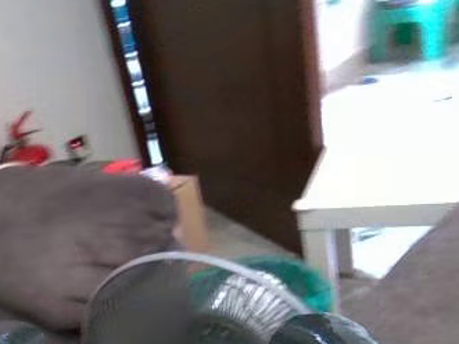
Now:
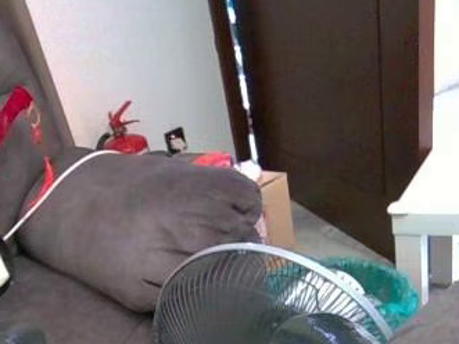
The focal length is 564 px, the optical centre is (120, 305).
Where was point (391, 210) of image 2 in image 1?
[296, 206]
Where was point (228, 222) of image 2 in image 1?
[147, 230]
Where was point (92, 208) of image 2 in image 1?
[3, 225]
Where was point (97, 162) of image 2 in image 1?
[3, 176]
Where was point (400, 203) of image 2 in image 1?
[303, 199]
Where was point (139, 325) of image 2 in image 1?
out of view
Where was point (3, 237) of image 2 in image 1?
out of view
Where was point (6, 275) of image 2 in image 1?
out of view
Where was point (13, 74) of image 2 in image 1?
out of view
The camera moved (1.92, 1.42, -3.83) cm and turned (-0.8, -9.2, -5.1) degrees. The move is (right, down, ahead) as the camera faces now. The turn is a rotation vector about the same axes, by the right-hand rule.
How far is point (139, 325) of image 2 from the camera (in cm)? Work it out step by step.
In image 1: out of view, so can't triangulate
Depth ≈ 85.8 cm
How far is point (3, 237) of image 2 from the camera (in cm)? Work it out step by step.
In image 1: out of view, so can't triangulate
Depth ≈ 114.3 cm
